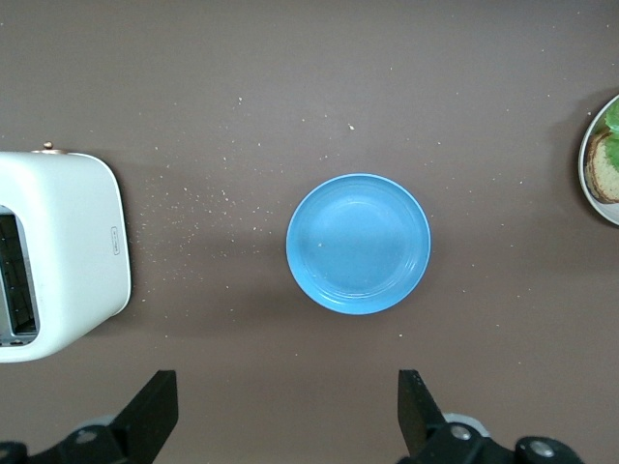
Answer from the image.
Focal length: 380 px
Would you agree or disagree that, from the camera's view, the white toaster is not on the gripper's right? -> agree
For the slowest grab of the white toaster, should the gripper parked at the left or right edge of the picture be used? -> right
